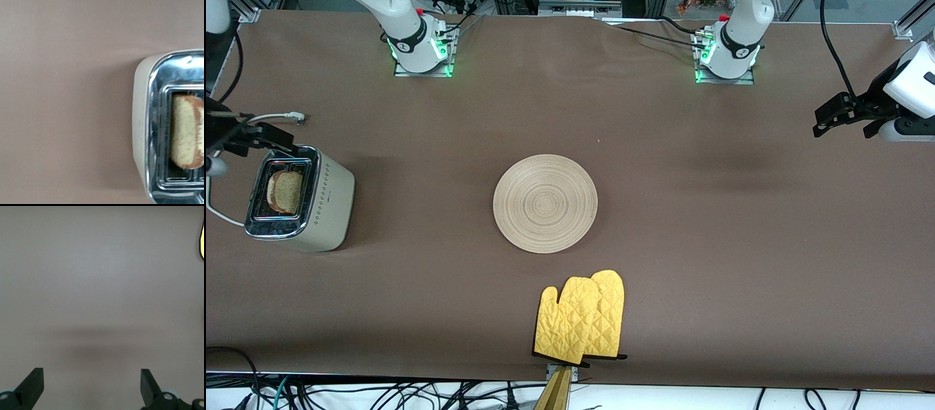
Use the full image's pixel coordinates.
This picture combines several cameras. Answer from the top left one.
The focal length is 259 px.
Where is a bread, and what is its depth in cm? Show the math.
Pixel: (191, 131)
Endpoints: (189, 95), (189, 168)
Span in the image = 168 − 95 = 73 px
True span ≈ 10.5 cm
Distance from the camera = focal length × true span / span in the image = 259 × 10.5 / 73 = 37.3 cm
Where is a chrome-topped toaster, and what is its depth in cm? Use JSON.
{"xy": [151, 126], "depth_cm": 38.1}
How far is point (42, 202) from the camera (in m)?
0.604
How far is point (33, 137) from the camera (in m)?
0.574
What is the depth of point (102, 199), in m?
0.605
